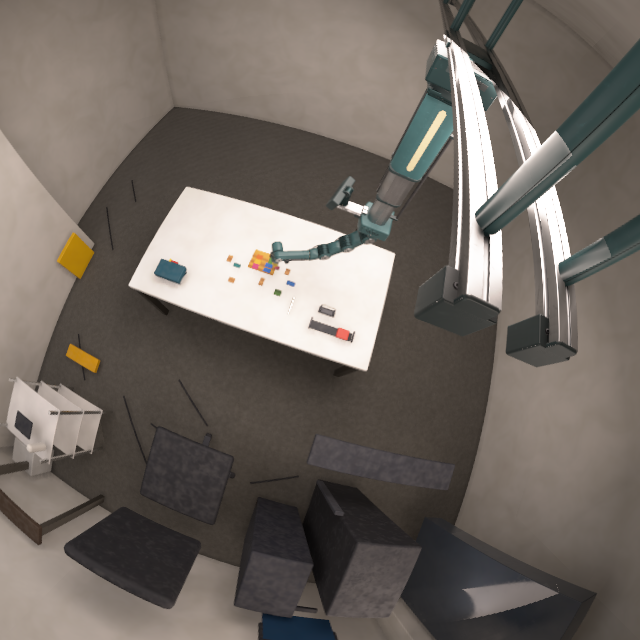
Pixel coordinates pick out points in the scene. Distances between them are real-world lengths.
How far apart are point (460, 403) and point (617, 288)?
1.99 m

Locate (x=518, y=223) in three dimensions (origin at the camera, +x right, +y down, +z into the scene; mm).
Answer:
(2680, -1303, 3125)

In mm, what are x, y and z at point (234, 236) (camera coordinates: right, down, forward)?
(-656, -640, 2095)

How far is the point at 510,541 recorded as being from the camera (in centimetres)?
161.3

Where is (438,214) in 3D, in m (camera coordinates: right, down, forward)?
(1.566, -1.395, 3.440)

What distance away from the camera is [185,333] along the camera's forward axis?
2.53 m

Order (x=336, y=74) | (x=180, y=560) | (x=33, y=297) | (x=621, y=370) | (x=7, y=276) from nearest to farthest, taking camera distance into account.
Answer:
1. (x=180, y=560)
2. (x=621, y=370)
3. (x=7, y=276)
4. (x=33, y=297)
5. (x=336, y=74)

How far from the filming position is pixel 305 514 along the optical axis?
2.26 metres

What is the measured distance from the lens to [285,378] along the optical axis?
2585mm

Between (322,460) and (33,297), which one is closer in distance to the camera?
(322,460)

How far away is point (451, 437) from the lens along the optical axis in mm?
2677

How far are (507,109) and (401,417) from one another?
267.4 centimetres

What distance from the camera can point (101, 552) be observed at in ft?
2.47

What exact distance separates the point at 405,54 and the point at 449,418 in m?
3.93

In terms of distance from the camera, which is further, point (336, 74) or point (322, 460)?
point (336, 74)

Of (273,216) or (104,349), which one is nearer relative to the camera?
(273,216)

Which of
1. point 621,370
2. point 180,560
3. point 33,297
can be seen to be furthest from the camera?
point 33,297

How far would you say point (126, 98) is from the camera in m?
2.33

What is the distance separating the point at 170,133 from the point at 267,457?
4.32m

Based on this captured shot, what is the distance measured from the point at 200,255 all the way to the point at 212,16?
3.10 meters

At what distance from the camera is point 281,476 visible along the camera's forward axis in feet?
7.66

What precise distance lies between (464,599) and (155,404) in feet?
9.64

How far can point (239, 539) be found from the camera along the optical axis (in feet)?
6.85
